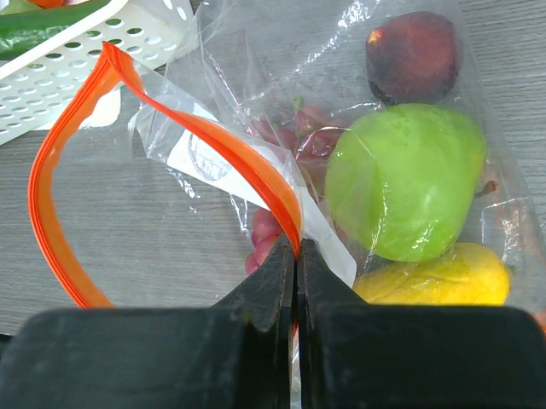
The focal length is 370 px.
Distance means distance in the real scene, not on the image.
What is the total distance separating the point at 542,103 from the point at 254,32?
0.594ft

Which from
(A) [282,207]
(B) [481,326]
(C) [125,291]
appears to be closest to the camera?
(B) [481,326]

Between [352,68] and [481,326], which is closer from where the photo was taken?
[481,326]

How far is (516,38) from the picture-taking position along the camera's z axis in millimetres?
193

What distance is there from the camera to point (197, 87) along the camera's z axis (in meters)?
0.264

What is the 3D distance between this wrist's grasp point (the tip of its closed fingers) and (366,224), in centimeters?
3.6

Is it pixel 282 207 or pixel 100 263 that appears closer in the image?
pixel 282 207

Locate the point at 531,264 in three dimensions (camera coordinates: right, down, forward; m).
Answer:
(0.149, 0.035, 0.200)

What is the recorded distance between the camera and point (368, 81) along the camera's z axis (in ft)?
0.728

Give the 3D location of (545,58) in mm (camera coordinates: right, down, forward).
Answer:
(149, -80, 189)

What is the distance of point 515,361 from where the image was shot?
0.030 meters

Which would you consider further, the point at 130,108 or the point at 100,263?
the point at 100,263

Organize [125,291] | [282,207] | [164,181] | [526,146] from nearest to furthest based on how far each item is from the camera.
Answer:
[282,207], [526,146], [164,181], [125,291]

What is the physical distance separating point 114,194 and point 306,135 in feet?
0.546

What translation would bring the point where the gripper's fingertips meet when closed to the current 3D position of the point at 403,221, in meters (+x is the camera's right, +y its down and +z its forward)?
(0.047, -0.010, 0.006)

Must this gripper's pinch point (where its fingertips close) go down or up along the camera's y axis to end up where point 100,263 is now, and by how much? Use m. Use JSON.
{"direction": "down", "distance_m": 0.032}

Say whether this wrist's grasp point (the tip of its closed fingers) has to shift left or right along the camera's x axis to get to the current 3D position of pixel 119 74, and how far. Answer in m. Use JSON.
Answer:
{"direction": "left", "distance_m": 0.070}

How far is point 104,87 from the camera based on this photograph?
0.519 feet

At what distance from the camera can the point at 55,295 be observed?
0.338 m

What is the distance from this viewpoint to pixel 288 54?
24.2 centimetres

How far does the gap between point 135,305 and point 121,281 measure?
22 millimetres

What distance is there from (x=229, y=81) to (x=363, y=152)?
134 millimetres

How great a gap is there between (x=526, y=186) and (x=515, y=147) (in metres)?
0.023

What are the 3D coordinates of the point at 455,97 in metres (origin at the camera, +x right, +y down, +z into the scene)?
(0.106, -0.063, 0.206)

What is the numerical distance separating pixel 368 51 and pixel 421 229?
0.121m

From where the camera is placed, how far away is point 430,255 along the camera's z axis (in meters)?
0.164

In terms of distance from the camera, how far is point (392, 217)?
15.6 cm
